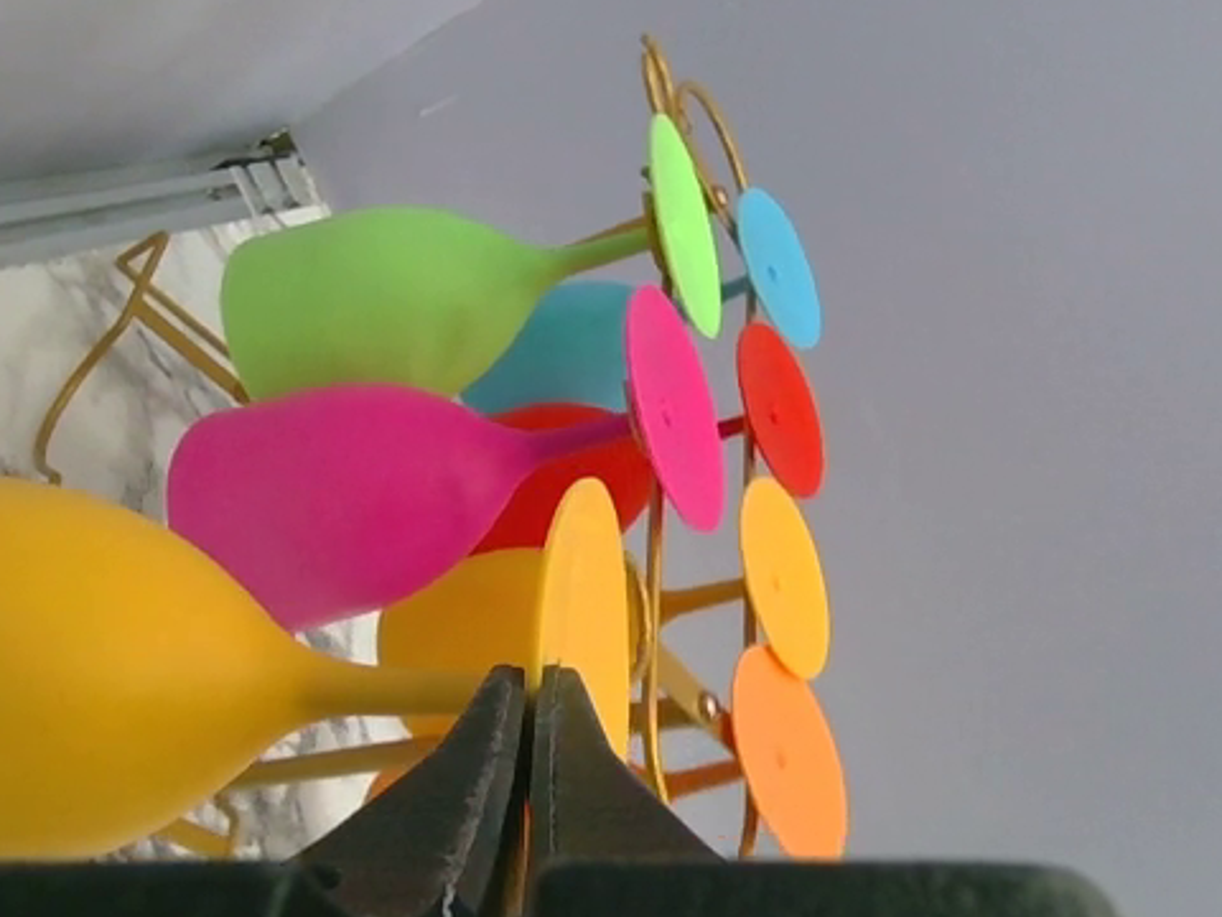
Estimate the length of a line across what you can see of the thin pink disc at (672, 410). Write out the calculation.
Physical span ≈ 7.3 cm
Endpoints: (650, 287), (694, 528)
Span in pixels = sqrt((694 - 650)^2 + (528 - 287)^2) = 245 px
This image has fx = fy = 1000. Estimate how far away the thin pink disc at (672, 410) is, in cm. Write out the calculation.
Depth = focal length * physical span / span in pixels = 1000 * 7.3 / 245 = 29.8 cm
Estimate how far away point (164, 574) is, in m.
0.18
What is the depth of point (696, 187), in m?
0.37
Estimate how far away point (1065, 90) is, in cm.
53.3
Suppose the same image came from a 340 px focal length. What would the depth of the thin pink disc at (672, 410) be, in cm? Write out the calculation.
Depth = focal length * physical span / span in pixels = 340 * 7.3 / 245 = 10.1 cm
